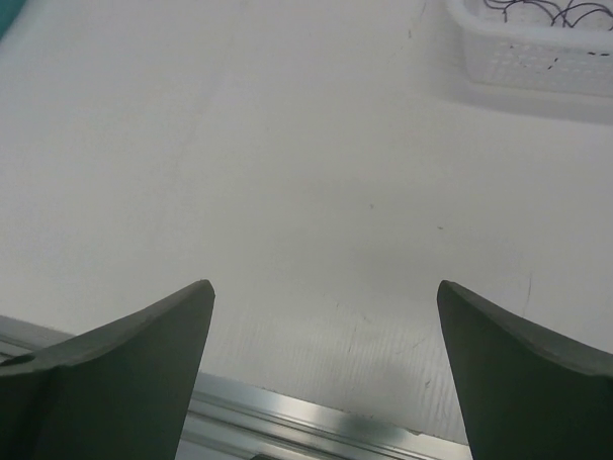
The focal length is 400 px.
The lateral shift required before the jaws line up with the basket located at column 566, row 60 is 219 millimeters to the right.
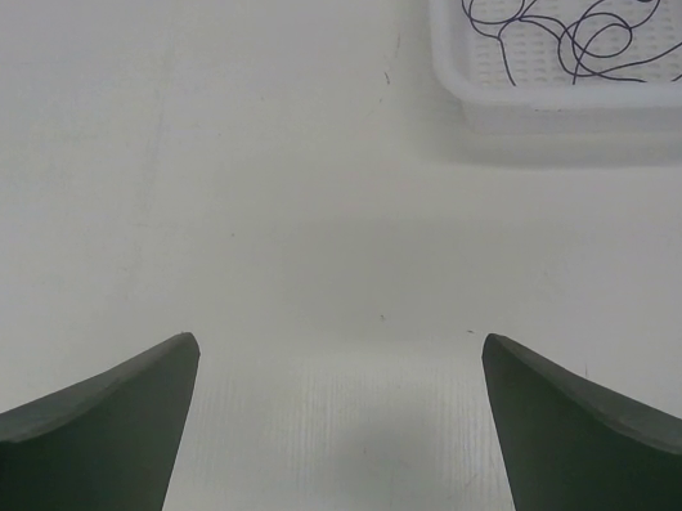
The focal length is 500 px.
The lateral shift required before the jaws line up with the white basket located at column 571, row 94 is 155 millimeters to the right.
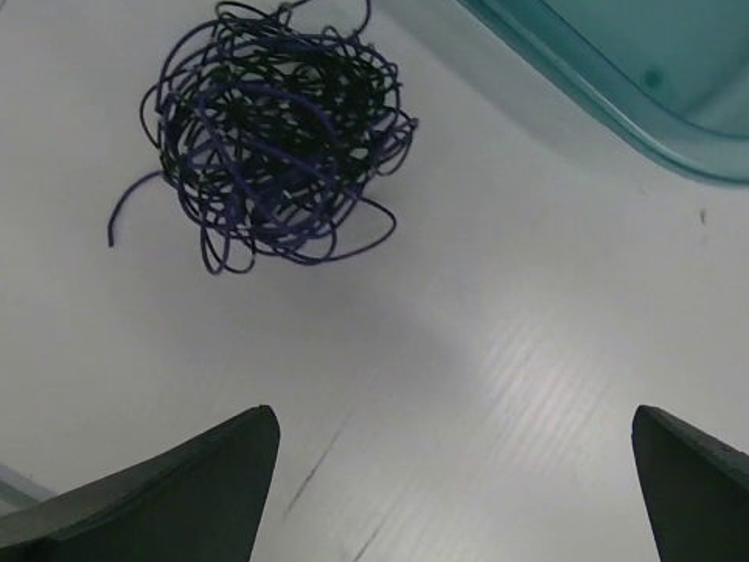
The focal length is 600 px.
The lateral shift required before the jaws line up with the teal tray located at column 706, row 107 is 126 millimeters to the right.
